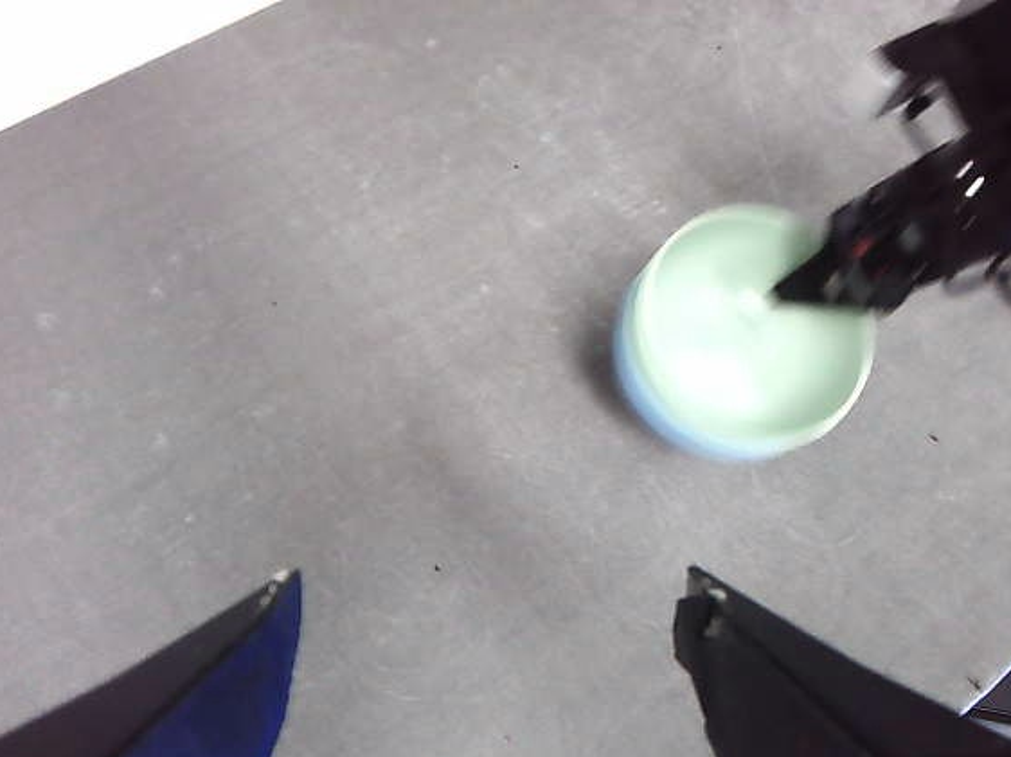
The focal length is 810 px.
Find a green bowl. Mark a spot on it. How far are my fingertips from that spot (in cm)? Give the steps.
Where the fingertips would meet: pixel (491, 597), depth ~ 13.3 cm
Green bowl: pixel (736, 373), depth ~ 51.0 cm
Forward = object depth - fingertip depth = 51.0 - 13.3 = 37.7 cm
Right of the fingertips ~ 15.3 cm
Down from the fingertips ~ -6.4 cm
Distance = sqrt(forward**2 + right**2 + down**2) = sqrt(37.7**2 + 15.3**2 + (-6.4)**2) = 41.2 cm
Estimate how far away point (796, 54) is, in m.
0.737
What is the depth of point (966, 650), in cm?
49.9
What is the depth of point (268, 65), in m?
0.727
